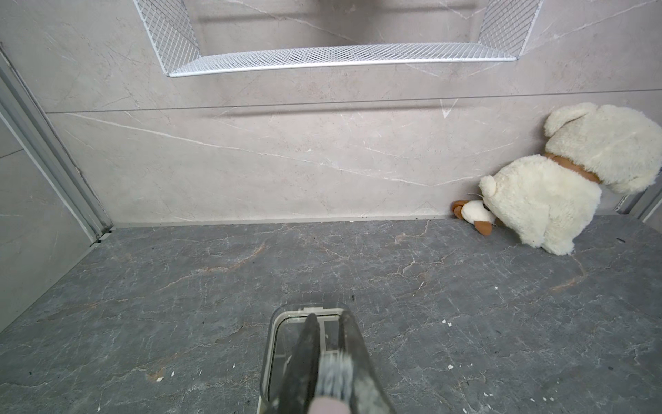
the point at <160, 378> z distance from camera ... 0.278 m
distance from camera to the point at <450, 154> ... 0.457 m
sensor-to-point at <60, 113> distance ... 0.429 m
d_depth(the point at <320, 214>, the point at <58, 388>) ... 0.257 m
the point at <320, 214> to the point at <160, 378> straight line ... 0.354 m
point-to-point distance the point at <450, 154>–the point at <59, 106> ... 0.736 m
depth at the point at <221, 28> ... 0.357 m
